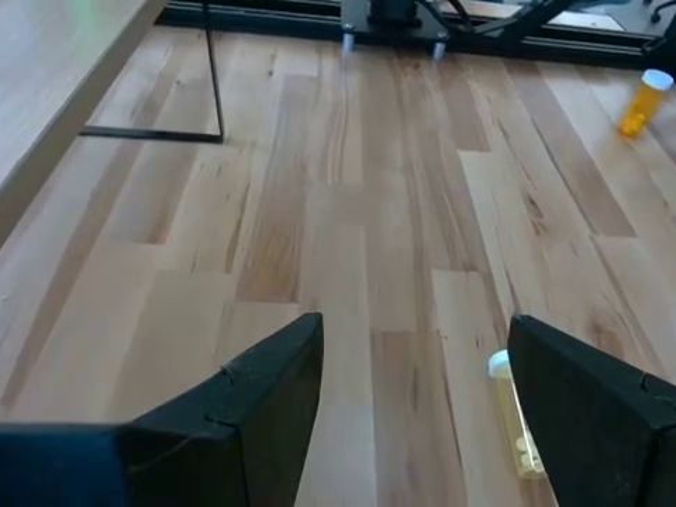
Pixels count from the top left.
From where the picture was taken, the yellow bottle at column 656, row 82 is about 16.7 inches away.
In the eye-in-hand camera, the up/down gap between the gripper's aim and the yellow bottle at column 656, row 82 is 2.6 inches up.
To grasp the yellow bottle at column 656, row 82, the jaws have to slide right.
